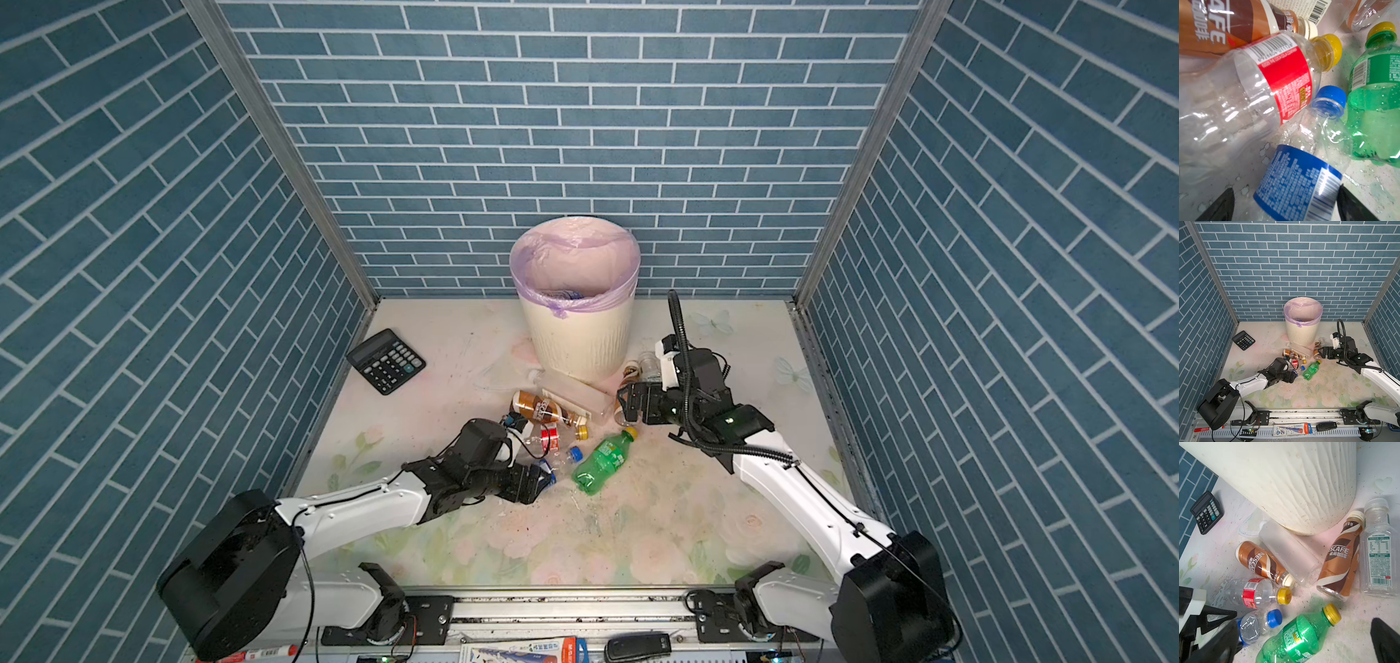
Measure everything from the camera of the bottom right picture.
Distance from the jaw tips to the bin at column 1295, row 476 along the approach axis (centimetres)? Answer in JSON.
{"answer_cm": 13.7}
